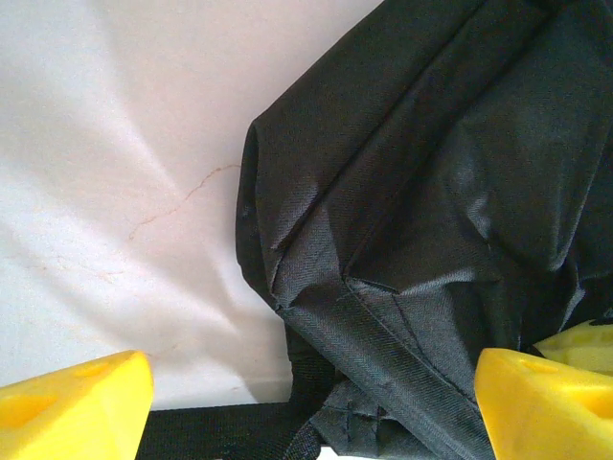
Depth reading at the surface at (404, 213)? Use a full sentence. By my estimate, the surface at (404, 213) is 187mm from the camera.
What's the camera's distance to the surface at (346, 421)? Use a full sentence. Relative to the camera, the surface at (346, 421) sits at a depth of 212mm.
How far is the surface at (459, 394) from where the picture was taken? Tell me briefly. From the lens, the surface at (459, 394) is about 185mm away.
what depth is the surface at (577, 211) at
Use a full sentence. From the viewpoint of this photo, the surface at (577, 211) is 217mm away.
